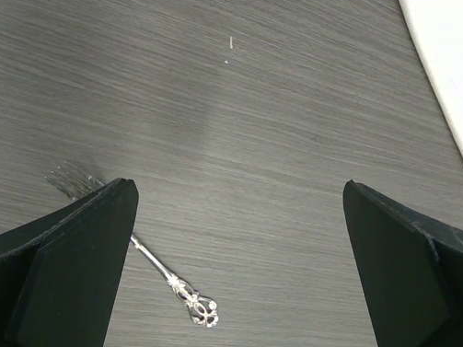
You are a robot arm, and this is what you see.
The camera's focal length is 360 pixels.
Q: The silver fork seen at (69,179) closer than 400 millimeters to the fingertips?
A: Yes.
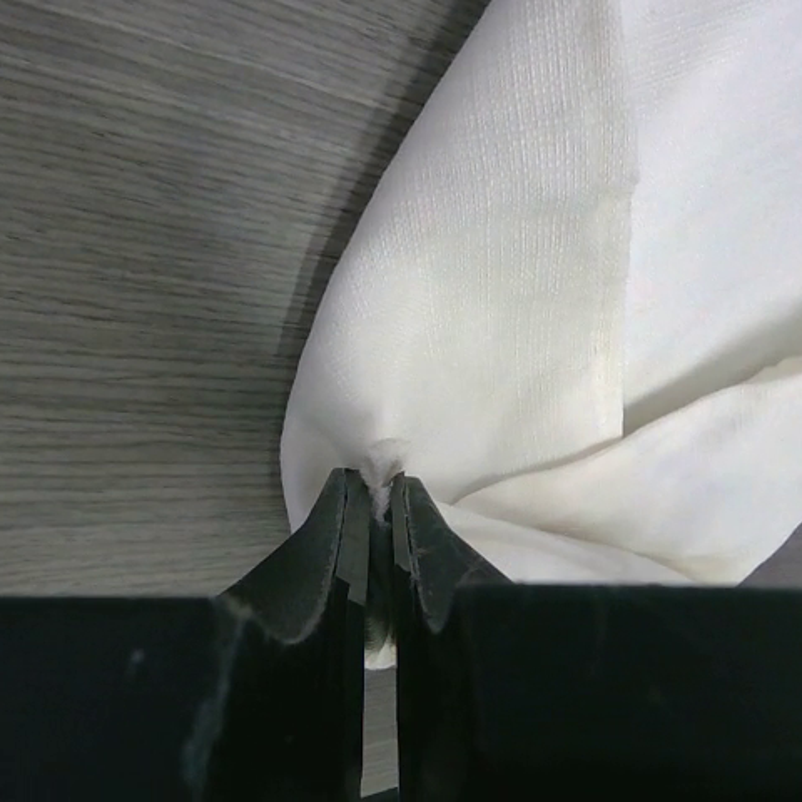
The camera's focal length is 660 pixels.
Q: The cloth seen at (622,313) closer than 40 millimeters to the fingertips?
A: No.
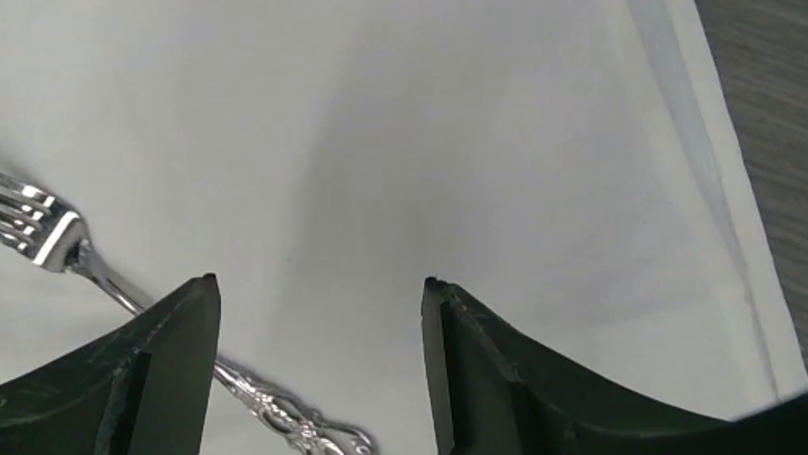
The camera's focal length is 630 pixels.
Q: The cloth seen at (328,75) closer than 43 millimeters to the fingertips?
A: No.
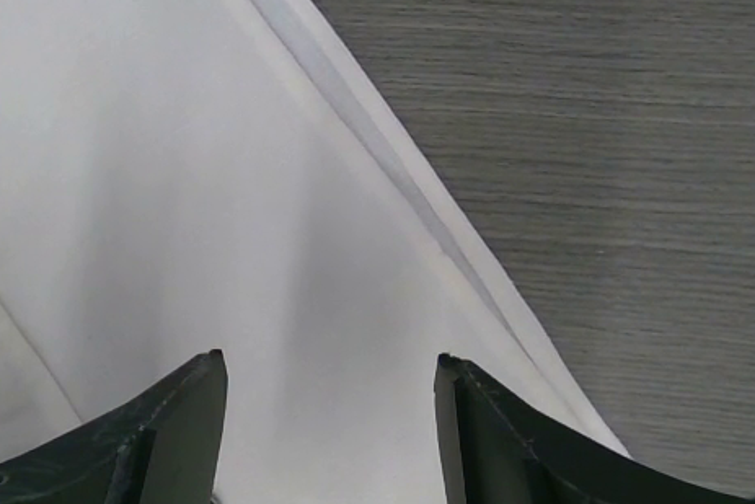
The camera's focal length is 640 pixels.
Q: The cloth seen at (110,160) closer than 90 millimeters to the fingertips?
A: No.
